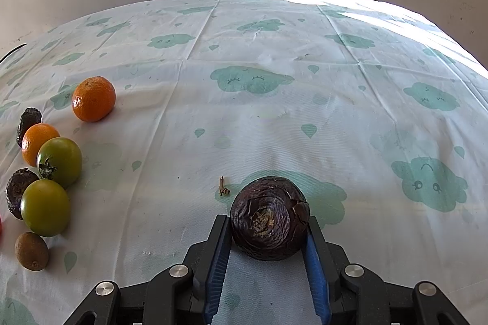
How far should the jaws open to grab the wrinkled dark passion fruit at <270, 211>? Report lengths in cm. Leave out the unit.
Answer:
3.5
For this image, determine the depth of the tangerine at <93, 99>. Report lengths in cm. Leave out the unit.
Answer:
16.4
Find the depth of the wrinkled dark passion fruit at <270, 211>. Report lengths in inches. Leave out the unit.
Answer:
4.2
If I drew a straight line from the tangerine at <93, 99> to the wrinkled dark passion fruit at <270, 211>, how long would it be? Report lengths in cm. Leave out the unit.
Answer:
16.8
